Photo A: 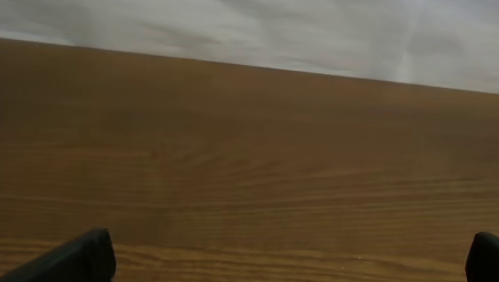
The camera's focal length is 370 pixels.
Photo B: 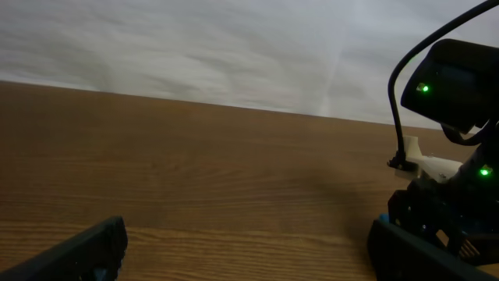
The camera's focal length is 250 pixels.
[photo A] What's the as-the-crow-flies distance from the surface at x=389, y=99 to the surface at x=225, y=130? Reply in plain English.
The surface at x=389, y=99 and the surface at x=225, y=130 are 285 millimeters apart.
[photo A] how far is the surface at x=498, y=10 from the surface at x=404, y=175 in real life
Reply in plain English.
From the surface at x=404, y=175 to the surface at x=498, y=10 it is 371 millimeters.
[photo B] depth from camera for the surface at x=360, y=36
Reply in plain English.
The surface at x=360, y=36 lies at roughly 566 millimeters from the camera.
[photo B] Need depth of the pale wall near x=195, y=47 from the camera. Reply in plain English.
The distance between the lens and the pale wall near x=195, y=47 is 562 millimeters.
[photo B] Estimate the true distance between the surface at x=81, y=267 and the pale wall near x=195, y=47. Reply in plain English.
Taking depth into account, the surface at x=81, y=267 and the pale wall near x=195, y=47 are 548 millimeters apart.
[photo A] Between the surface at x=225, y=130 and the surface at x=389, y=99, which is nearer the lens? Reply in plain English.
In the depth comparison of the surface at x=389, y=99 and the surface at x=225, y=130, the closer one is the surface at x=225, y=130.
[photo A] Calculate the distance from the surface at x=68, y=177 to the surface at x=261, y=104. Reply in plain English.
Straight-line distance, the surface at x=68, y=177 to the surface at x=261, y=104: 256 millimeters.
